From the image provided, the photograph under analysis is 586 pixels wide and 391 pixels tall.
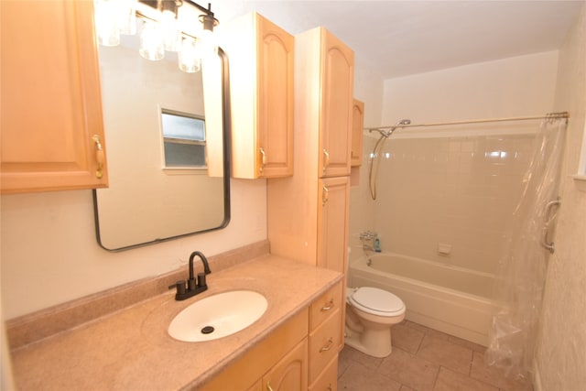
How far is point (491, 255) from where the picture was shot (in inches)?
101

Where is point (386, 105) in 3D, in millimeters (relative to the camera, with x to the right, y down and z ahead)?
(1132, -1083, 3045)

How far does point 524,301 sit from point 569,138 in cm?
115

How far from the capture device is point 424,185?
286cm

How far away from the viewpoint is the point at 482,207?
2568mm

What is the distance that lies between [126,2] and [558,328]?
8.03 ft

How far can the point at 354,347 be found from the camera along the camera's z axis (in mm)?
2076

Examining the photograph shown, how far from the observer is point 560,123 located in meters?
1.73

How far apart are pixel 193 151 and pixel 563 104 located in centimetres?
260

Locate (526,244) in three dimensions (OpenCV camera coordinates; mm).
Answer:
(1688, 350, 1821)

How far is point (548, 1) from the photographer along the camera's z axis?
1.58m

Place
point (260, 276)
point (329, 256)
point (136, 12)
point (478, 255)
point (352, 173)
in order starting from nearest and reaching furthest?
point (136, 12) < point (260, 276) < point (329, 256) < point (352, 173) < point (478, 255)

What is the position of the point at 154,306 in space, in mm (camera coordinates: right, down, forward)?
(-565, 451, 1027)

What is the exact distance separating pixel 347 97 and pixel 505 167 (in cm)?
197

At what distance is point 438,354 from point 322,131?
6.54 feet

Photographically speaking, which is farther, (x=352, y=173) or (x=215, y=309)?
(x=352, y=173)

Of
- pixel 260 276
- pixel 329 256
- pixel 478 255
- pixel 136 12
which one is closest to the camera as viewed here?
pixel 136 12

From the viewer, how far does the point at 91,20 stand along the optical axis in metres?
0.67

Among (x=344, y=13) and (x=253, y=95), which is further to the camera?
(x=344, y=13)

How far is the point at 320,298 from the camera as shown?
4.12ft

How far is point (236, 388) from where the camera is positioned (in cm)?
83

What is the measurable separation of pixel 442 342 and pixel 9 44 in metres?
2.94

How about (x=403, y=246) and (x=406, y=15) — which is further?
(x=403, y=246)
